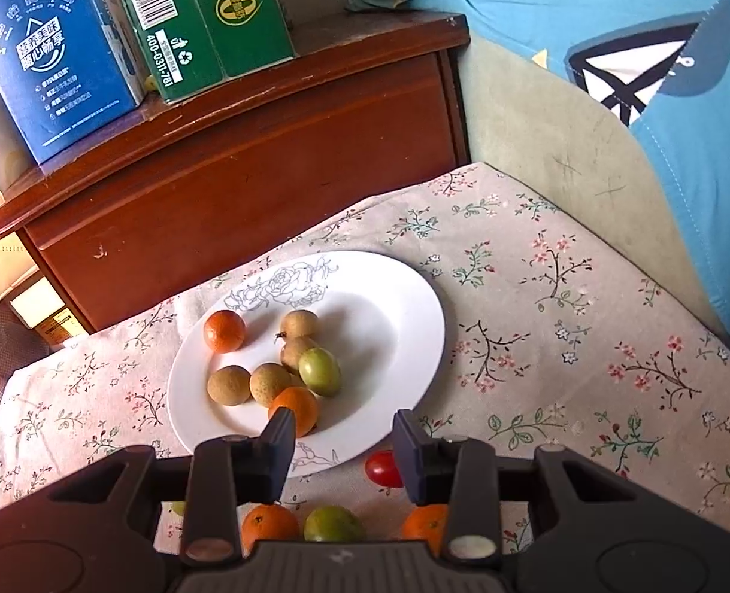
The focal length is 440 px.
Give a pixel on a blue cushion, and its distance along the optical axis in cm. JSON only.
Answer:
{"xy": [676, 61], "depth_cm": 17.1}

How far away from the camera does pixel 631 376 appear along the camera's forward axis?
22.6cm

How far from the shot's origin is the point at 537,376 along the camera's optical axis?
246 mm

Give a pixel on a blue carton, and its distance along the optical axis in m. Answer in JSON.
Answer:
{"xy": [46, 61], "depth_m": 0.321}

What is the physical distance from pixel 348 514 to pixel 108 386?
0.264 m

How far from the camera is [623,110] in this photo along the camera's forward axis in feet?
0.741

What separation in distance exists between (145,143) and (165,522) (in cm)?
29.1

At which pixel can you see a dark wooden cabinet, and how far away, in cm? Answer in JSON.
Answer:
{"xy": [256, 162], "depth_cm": 38.5}

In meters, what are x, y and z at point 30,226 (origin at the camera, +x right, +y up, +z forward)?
(-0.315, 0.070, 0.332)

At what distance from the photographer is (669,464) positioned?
0.592 ft

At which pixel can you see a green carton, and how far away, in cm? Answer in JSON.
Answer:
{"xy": [208, 0], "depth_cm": 27.1}

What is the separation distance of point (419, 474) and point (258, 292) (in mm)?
295

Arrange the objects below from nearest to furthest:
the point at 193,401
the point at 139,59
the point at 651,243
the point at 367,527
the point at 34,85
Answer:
the point at 367,527 < the point at 651,243 < the point at 193,401 < the point at 34,85 < the point at 139,59

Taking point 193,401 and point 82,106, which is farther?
point 82,106

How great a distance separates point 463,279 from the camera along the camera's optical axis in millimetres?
324

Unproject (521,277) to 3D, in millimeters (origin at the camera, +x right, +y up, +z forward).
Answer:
(113, 14, 309)

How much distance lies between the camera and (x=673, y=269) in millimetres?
242

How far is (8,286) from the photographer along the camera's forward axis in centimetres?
42.2

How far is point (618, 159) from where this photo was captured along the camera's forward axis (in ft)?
0.837

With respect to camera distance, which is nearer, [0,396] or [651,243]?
[651,243]

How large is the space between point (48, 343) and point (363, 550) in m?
0.671
